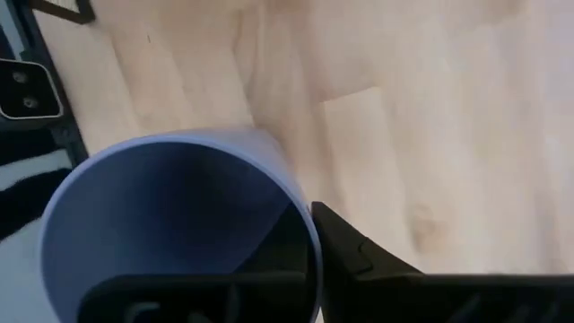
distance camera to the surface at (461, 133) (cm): 19
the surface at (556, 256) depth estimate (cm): 20
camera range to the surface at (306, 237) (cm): 8
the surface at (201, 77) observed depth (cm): 22
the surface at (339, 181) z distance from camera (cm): 21
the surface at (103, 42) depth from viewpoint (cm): 22
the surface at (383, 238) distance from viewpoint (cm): 21
